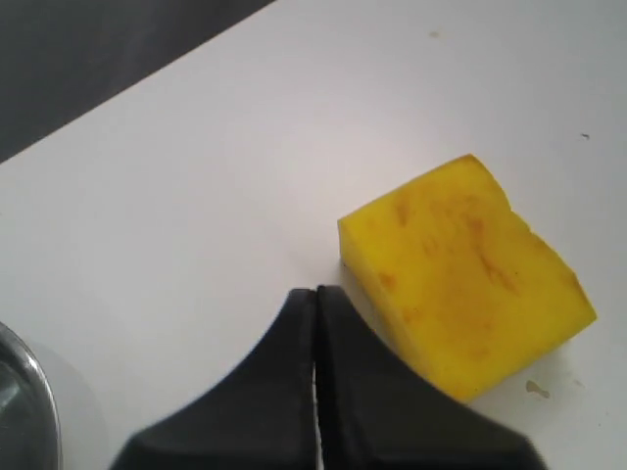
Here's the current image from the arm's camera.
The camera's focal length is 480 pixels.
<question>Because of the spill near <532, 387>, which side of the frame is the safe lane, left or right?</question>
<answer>left</answer>
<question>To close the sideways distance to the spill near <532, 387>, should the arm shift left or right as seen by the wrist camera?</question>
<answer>right</answer>
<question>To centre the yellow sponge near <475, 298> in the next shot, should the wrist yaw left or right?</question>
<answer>right</answer>
